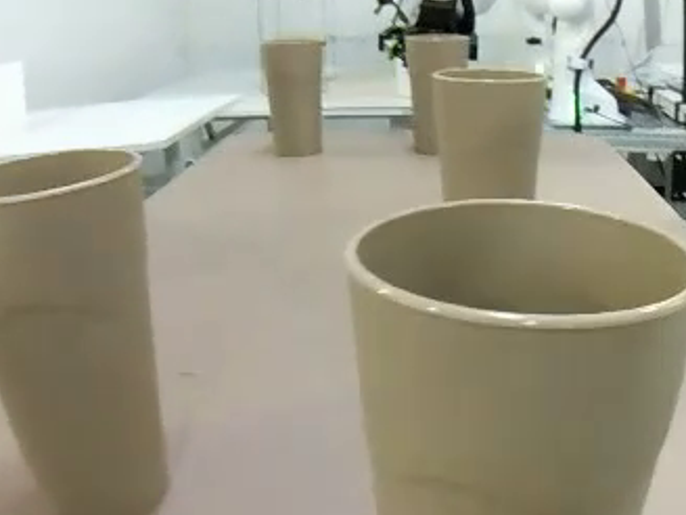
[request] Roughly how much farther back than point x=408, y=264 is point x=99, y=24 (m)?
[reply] Depth difference is 2.443 m.
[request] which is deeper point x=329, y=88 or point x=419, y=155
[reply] Point x=329, y=88 is further.
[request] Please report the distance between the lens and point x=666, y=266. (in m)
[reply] 0.185 m from the camera.
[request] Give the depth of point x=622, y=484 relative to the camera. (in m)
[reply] I'd estimate 0.165 m.
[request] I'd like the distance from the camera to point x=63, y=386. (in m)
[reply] 0.289 m or so.
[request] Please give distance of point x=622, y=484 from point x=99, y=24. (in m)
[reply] That's roughly 2.829 m.
